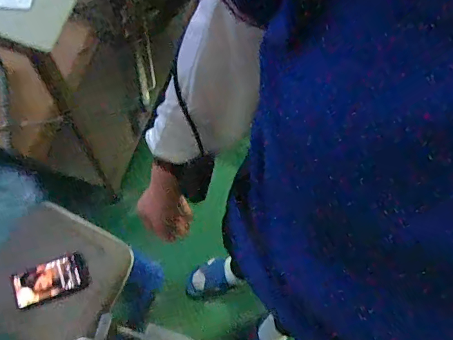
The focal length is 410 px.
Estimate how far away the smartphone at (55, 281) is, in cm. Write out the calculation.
Edges: (14, 294), (87, 266)
Actual span across the view ~ 17.3 cm
Span in the image = sqrt((87 - 14)**2 + (294 - 266)**2) = 78 px
Depth = focal length * actual span / span in the image = 410 * 17.3 / 78 = 90.9 cm
